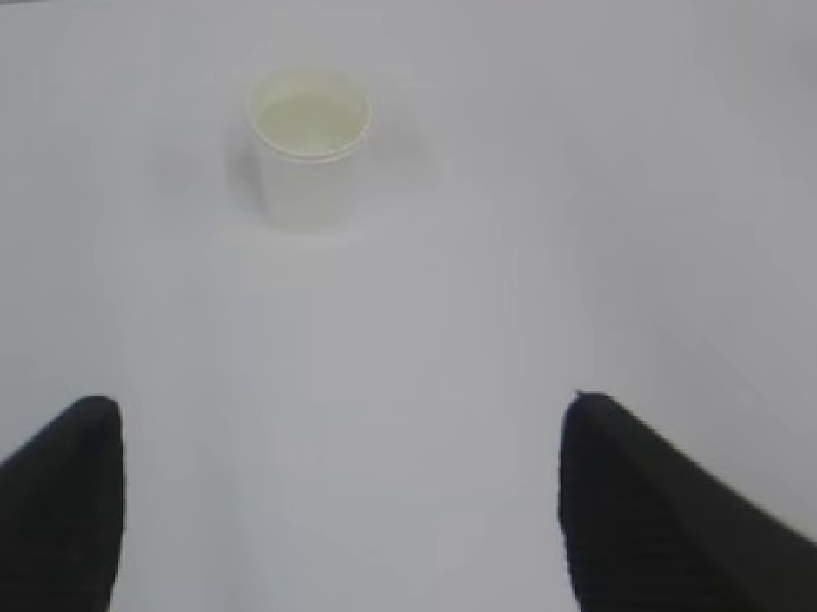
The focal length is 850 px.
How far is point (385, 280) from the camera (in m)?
0.506
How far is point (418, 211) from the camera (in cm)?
54.0
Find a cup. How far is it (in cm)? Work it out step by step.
Position in the image: (310, 113)
Edges: (309, 68), (309, 230)
Span in the image = 230 - 68 = 162 px
Physical span ≈ 9.8 cm
Depth = focal length * physical span / span in the image = 850 * 9.8 / 162 = 51.4 cm
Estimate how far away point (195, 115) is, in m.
0.591
